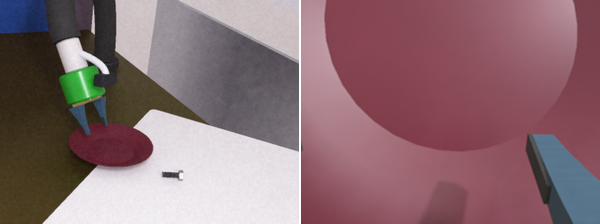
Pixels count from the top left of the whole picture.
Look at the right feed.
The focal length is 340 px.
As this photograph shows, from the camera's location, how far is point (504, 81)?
5.26 inches

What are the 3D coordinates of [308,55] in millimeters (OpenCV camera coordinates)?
(-49, -20, 118)

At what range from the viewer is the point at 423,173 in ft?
0.40

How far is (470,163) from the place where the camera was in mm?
127

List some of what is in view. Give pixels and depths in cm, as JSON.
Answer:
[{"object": "plate", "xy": [439, 61], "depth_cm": 12.9}]

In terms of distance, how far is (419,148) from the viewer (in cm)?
12.6

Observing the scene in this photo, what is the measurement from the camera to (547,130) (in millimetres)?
133

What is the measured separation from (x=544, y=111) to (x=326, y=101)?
8.2 centimetres

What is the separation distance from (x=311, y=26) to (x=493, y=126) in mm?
76

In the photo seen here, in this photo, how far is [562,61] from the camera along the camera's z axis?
0.454ft

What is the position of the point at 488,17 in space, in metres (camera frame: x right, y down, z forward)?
(0.015, -0.037, 0.134)

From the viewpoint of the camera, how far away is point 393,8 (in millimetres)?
127

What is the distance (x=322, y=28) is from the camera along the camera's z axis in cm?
12.2
